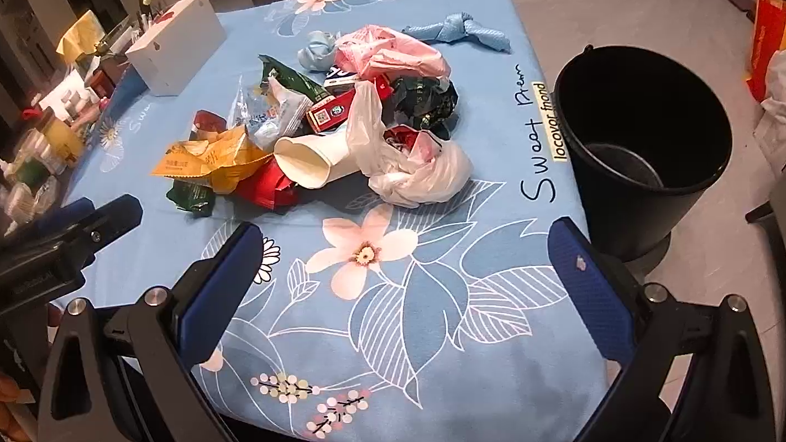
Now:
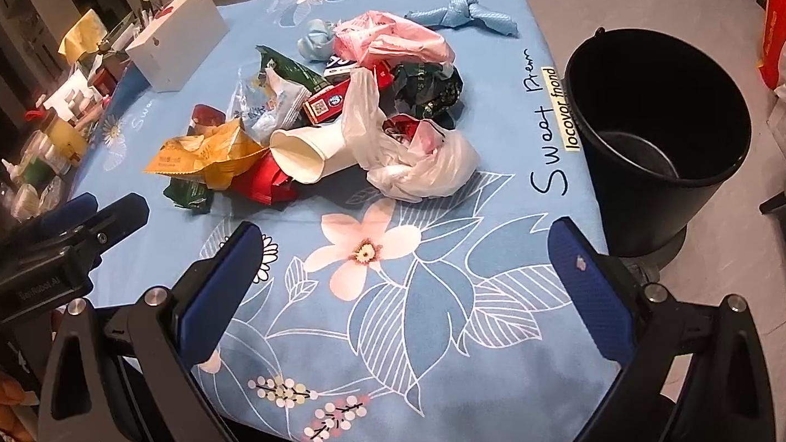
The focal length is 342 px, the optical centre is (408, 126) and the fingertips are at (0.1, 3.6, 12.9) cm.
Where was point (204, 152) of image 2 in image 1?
[209, 156]
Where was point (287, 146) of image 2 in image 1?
[291, 153]
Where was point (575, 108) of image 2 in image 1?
[563, 121]
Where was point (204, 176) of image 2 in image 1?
[211, 180]
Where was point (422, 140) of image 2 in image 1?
[421, 150]
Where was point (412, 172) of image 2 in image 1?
[411, 179]
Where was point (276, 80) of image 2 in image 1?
[279, 89]
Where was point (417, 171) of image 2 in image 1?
[416, 178]
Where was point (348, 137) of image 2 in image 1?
[352, 145]
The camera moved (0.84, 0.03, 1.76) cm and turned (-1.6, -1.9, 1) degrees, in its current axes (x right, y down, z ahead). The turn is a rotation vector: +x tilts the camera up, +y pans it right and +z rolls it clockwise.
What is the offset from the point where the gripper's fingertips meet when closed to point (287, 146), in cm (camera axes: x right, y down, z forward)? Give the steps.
Match in image 1: (291, 153)
Lens distortion: small
Without the rotation = (291, 153) rotated by (1.6, 1.9, -1) degrees = (304, 145)
Disparity in x = 304 - 287 = 17 px
Pixels from centre = 304 - 408 = -104 px
Depth = (focal length * move right - pixels from centre * move ahead) / disparity = (342 * 0.84 - (-104) * 1.76) / 17 = (287.28 - (-183.04)) / 17 = 470.32 / 17 = 27.7 cm
Right of the camera: about -10.3 cm
Down from the camera: about 1.7 cm
Offset = (right, down, depth) - fingertips = (-10.3, 1.7, 27.7) - (0.1, 3.6, 12.9) = (-10.4, -1.9, 14.8) cm
If I closed now, would that point be between the fingertips? no
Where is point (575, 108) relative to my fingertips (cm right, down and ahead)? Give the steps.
Match in image 1: (563, 121)
Lens distortion: small
Without the rotation = (563, 121) rotated by (1.6, 1.9, -1) degrees = (577, 108)
Disparity in x = 577 - 575 = 2 px, too small to triangulate
Depth: about 28.0 cm
Right of the camera: about 14.9 cm
Down from the camera: about -1.6 cm
Offset = (right, down, depth) - fingertips = (14.9, -1.6, 28.0) - (0.1, 3.6, 12.9) = (14.8, -5.2, 15.1) cm
If I closed now, would that point be between the fingertips? no
